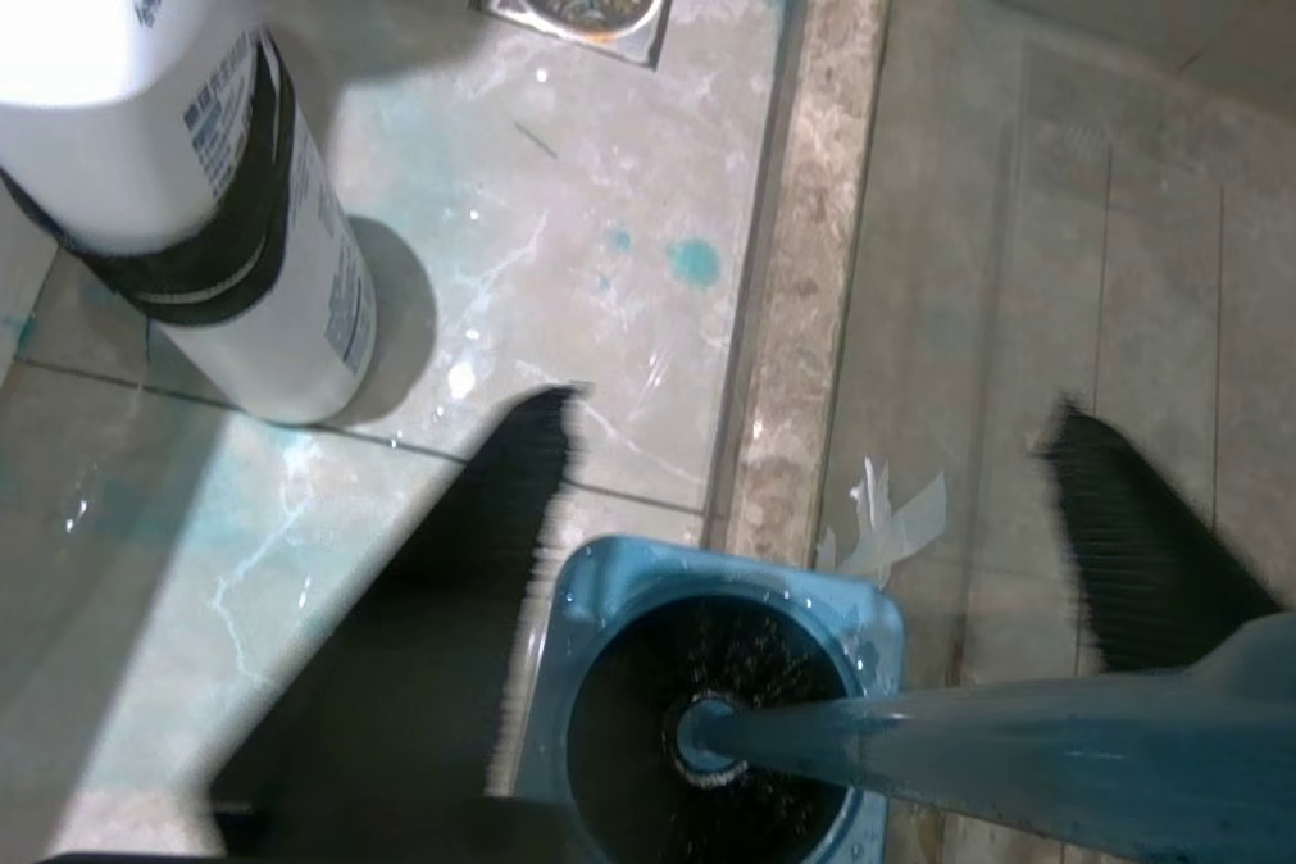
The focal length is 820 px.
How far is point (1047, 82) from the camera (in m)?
0.520
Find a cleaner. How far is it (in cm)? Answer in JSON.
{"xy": [122, 98], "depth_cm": 18.8}
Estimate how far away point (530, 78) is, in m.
0.428
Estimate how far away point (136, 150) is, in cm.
20.0
